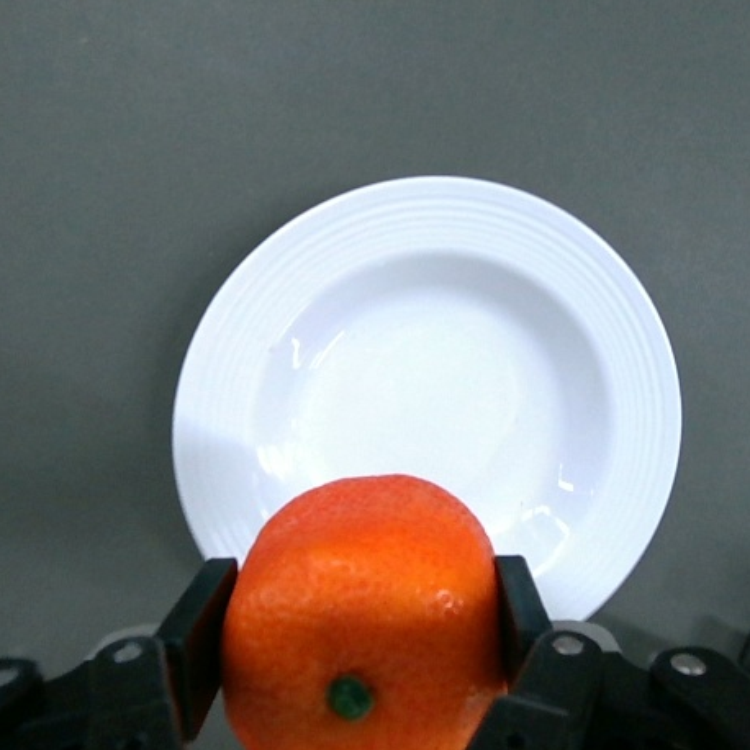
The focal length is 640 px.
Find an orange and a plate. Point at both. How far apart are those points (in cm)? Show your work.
Orange: at (361, 639), depth ≈ 12.3 cm
Plate: at (441, 331), depth ≈ 29.0 cm
Difference in the image plane ≈ 7.4 cm
Depth difference = 29.0 − 12.3 = 16.7 cm
Total distance = √(difference in the image plane² + depth difference²) = √(7.4² + 16.7²) = 18.3 cm
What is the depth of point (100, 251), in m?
0.276
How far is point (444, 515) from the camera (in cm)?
14.7
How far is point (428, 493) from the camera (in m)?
0.155
